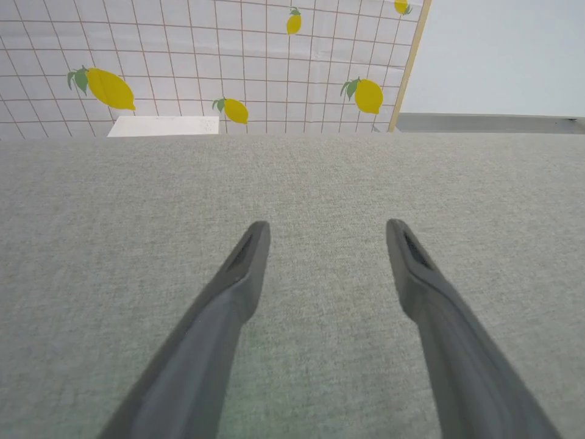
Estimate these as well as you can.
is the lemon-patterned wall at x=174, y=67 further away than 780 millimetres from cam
No.

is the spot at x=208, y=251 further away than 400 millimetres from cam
No.

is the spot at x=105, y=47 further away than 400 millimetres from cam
Yes.

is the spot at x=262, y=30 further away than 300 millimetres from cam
Yes.

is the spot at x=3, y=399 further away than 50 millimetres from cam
Yes.

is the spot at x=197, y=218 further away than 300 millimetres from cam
No.

